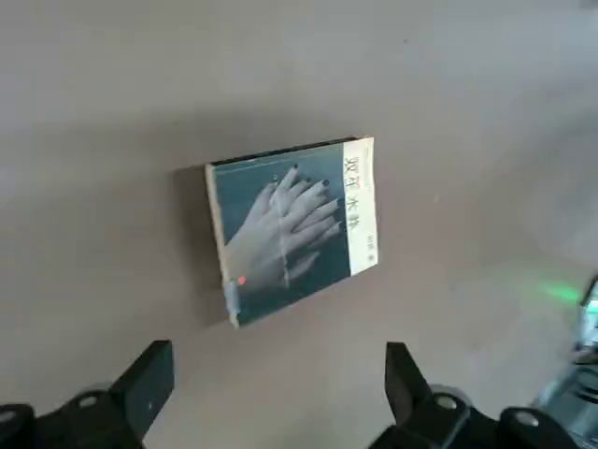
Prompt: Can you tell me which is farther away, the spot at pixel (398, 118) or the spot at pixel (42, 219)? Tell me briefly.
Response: That's the spot at pixel (398, 118).

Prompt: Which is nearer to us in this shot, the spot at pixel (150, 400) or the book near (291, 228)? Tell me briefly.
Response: The spot at pixel (150, 400) sits closer.

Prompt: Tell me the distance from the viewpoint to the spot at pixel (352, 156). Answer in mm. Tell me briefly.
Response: Somewhere near 417 mm.

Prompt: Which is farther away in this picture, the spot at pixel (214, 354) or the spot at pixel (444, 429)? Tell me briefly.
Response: The spot at pixel (214, 354) sits farther back.

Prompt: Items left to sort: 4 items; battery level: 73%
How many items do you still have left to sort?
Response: I have 4 items left to sort.

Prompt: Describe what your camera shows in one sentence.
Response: A book with a pale hand on its blue-green cover lies on a plain light grey surface, with two black gripper fingers at the bottom of the view and a green glow near the right edge.

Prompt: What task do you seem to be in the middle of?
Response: I seem to be reaching down to pick up a book.

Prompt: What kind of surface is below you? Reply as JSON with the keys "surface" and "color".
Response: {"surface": "plain, smooth flat surface", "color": "light grey"}

